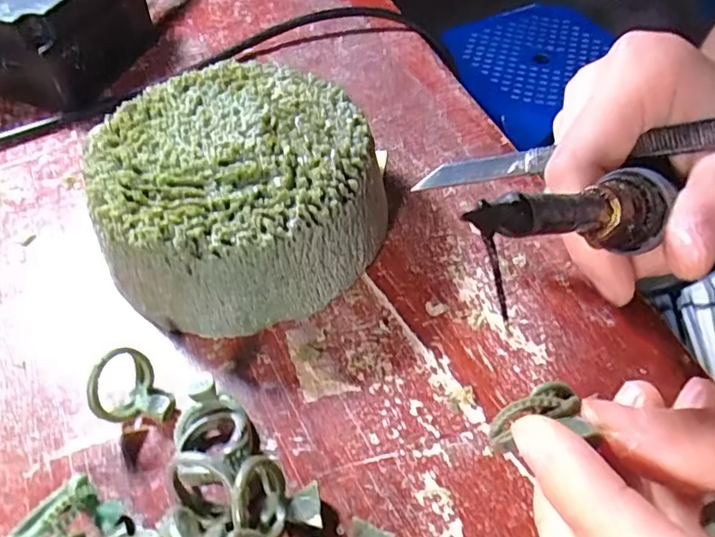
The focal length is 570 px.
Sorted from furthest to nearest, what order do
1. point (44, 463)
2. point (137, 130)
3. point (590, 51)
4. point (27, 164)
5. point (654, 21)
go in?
point (654, 21), point (590, 51), point (27, 164), point (137, 130), point (44, 463)

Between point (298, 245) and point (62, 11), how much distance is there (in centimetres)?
17.8

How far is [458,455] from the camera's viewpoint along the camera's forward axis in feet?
0.564

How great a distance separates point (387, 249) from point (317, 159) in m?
0.050

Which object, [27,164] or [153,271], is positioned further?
[27,164]

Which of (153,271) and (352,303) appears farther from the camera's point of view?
(352,303)

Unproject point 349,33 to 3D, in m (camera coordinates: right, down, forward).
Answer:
(-0.005, -0.133, 0.322)

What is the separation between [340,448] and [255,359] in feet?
0.142

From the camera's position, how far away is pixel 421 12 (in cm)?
166.0

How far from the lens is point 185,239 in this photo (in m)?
0.175

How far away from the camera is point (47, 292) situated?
0.215 metres

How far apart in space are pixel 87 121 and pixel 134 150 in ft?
0.346

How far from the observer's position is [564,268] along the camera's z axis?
0.213 meters

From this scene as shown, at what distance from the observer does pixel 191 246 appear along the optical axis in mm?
176

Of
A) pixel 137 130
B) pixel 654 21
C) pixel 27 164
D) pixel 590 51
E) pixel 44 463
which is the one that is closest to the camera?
pixel 44 463

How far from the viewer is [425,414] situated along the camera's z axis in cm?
18.1

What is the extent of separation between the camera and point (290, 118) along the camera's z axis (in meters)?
0.207

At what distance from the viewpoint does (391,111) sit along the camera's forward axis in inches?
10.90

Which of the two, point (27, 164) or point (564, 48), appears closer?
point (27, 164)

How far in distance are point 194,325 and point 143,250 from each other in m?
0.034

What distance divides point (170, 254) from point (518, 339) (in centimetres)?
11.9

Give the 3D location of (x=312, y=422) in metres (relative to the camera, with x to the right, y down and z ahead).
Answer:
(-0.014, 0.049, 0.181)

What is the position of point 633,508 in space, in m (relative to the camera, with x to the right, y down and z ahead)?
(0.049, 0.043, 0.101)
